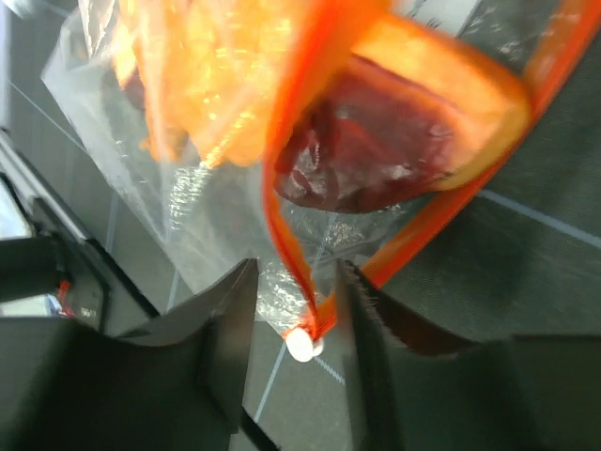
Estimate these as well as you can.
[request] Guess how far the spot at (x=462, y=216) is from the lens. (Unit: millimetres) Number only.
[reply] 137
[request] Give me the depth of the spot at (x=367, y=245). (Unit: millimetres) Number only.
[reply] 164
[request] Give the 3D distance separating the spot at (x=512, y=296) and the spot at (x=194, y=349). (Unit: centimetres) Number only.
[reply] 11.3
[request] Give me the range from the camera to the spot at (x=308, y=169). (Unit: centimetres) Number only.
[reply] 14.4
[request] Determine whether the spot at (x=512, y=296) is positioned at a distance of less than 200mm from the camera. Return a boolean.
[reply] true
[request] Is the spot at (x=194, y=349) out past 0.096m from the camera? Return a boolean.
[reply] false
